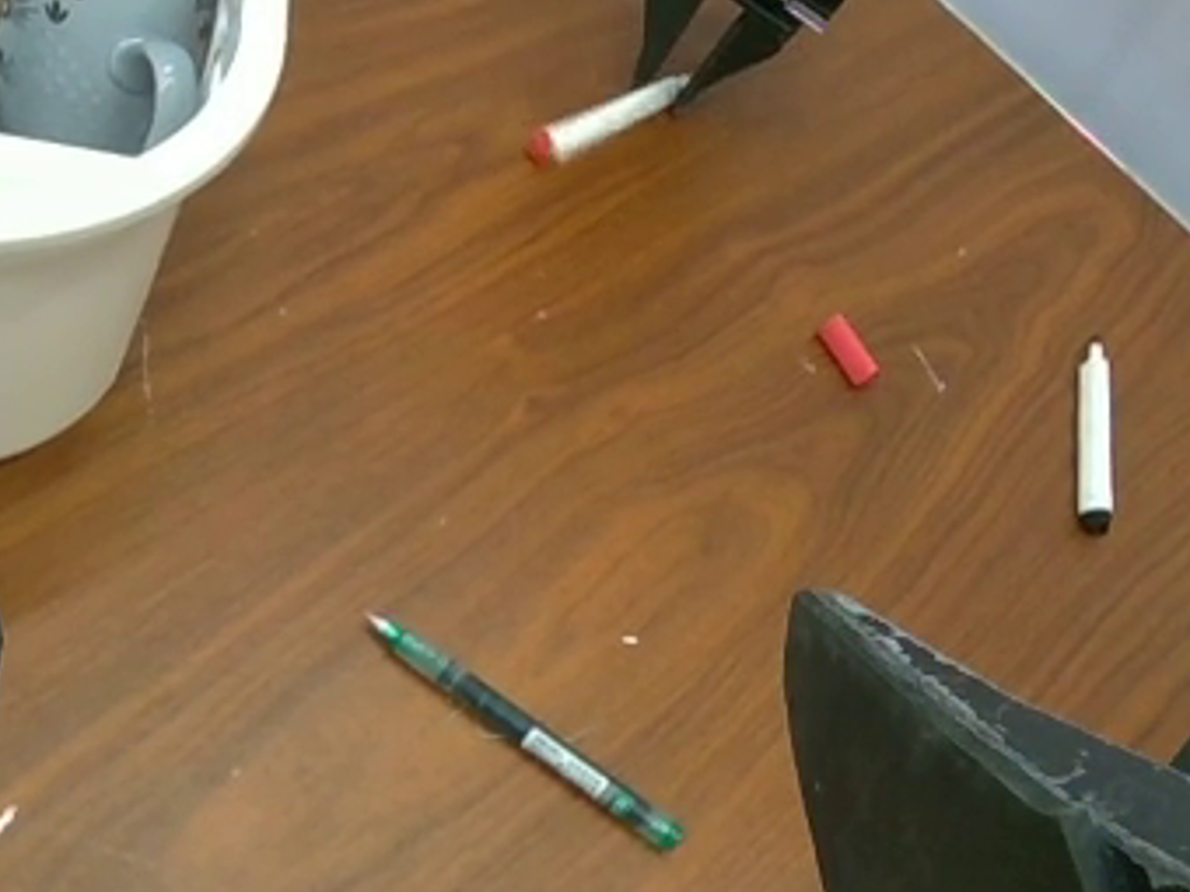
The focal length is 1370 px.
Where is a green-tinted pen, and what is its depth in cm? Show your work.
Location: (411, 648)
Edges: (368, 617), (677, 842)
Size in the image = √((677 - 368)² + (842 - 617)²) = 382 px
Actual size ≈ 12.2 cm
Depth = focal length · actual size / size in the image = 1370 · 12.2 / 382 = 43.8 cm
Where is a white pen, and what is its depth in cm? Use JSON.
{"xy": [1093, 386], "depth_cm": 61.4}
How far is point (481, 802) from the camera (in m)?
0.43
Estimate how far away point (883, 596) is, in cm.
52.1
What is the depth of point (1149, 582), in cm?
56.7
